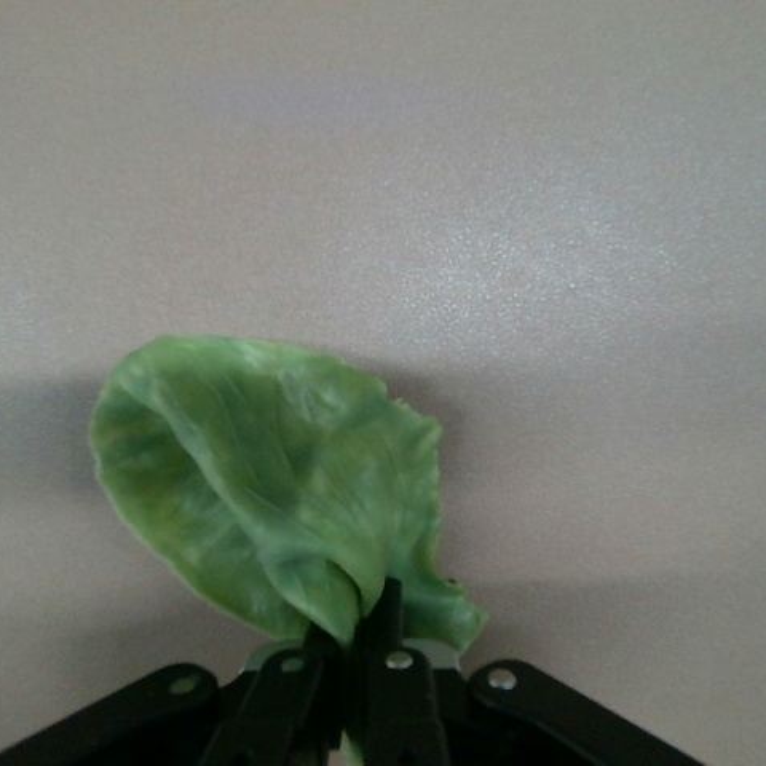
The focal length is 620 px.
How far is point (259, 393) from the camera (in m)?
0.145
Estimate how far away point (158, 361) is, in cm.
14.1
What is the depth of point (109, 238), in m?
0.150
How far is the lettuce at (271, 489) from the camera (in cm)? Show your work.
True size ≈ 8.2 cm
Edge pixels: (98, 473), (438, 505)
Apparent size = sqrt((438 - 98)^2 + (505 - 473)^2) = 342 px
Distance from the camera = focal length * true size / apparent size = 620 * 8.2 / 342 = 14.9 cm
